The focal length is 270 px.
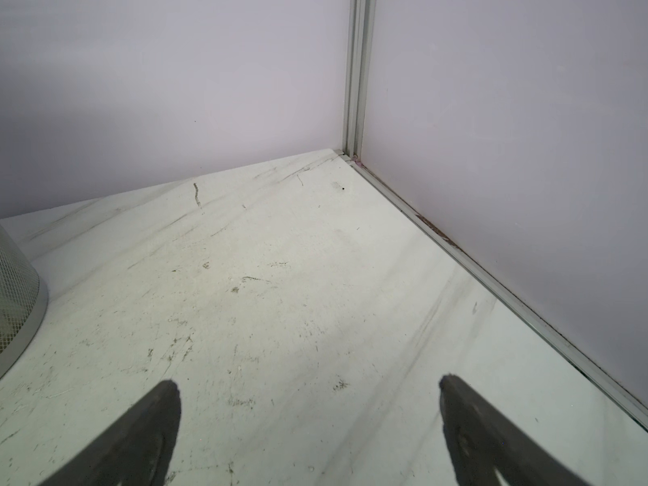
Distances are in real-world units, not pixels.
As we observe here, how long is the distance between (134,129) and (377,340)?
1.515 ft

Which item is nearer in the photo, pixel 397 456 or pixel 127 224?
pixel 397 456

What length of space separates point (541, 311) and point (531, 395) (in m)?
0.145

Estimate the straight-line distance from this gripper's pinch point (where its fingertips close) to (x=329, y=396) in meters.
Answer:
0.151

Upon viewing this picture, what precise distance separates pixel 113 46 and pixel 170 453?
475mm

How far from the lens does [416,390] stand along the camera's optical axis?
0.774ft

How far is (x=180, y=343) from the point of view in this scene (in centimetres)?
25.5

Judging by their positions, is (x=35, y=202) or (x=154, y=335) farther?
(x=35, y=202)

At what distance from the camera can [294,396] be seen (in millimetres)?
227

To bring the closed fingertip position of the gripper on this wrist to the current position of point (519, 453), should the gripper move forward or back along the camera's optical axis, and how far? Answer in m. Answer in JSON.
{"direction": "back", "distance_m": 0.031}

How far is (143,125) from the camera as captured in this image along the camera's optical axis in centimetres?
41.5

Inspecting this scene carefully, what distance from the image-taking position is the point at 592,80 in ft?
0.814

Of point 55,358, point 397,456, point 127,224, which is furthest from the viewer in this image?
point 127,224

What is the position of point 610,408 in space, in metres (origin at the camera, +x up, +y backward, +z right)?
(-0.122, -0.235, 0.225)

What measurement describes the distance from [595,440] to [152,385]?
1.137ft

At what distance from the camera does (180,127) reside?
441 millimetres

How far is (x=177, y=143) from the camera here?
0.452 m

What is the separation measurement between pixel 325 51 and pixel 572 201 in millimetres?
419

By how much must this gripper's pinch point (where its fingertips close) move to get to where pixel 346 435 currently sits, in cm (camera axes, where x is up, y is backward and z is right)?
(-8.8, -11.5, 2.3)

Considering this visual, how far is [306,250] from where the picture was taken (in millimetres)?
350

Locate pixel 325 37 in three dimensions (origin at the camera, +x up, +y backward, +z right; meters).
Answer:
(0.334, -0.465, 0.000)

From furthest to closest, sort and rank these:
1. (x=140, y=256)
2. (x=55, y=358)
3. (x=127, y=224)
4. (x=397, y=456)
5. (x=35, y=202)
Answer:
1. (x=35, y=202)
2. (x=127, y=224)
3. (x=140, y=256)
4. (x=55, y=358)
5. (x=397, y=456)

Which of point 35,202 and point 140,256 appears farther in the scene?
point 35,202

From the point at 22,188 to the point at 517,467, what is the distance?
2.018 ft

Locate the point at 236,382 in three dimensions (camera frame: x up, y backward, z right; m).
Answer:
(-0.112, -0.232, -0.076)

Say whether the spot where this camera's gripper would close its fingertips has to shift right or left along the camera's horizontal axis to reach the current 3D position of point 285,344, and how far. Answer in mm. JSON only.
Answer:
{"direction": "left", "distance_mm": 30}

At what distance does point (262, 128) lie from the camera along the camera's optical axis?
1.655 ft
